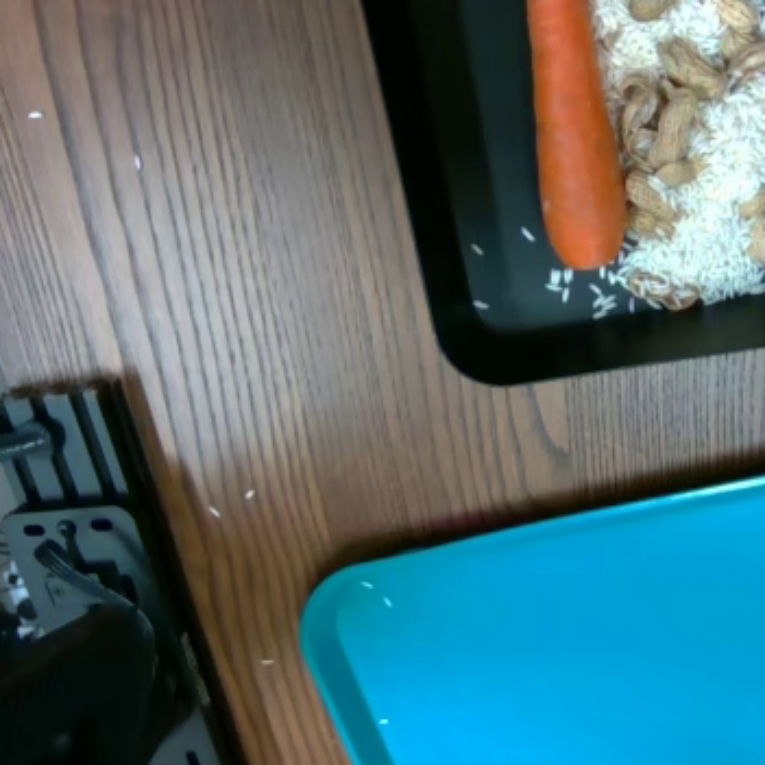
Operator: Am I supposed to move up or down in my camera frame to point at the black tray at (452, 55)?
Robot: up
Operator: What advance is still needed to bring the fingertips level with the black tray (m)? Round it. Number only.
Robot: 0.22
Operator: I need to center on the black tray. Shift left or right?
Robot: left
